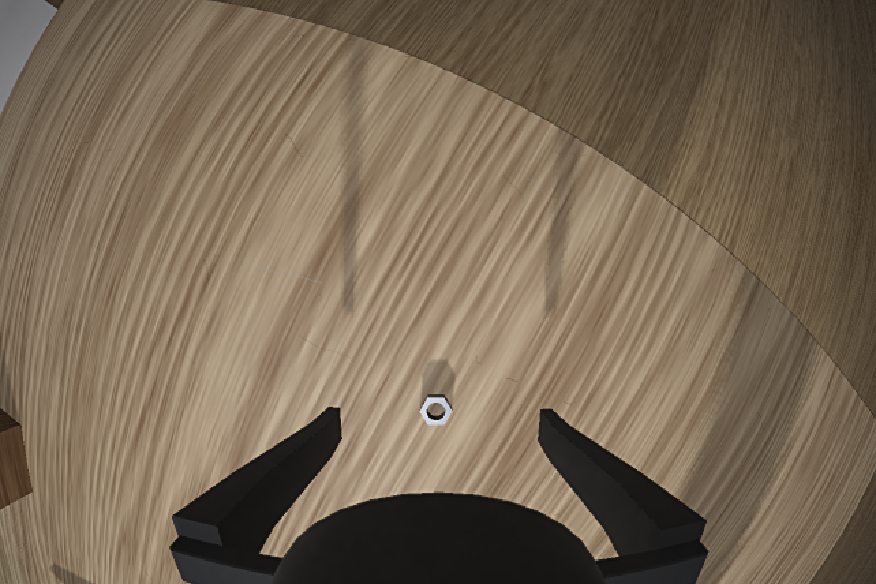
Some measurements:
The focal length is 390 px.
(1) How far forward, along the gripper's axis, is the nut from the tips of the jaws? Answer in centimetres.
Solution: 1.8 cm in the pointing direction.
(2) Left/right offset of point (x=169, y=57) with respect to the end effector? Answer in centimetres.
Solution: It comes to 16.9 cm to the left.
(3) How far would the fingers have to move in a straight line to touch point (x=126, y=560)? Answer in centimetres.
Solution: About 27.8 cm straight-line.
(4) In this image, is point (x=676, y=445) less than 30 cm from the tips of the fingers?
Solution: Yes
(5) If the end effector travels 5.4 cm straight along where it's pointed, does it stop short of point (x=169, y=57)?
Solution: No
